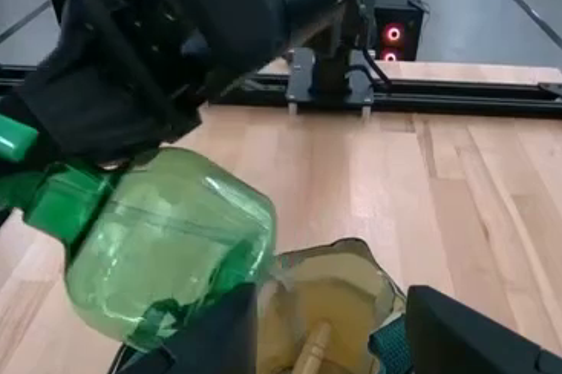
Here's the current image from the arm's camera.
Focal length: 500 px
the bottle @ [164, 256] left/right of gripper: Left
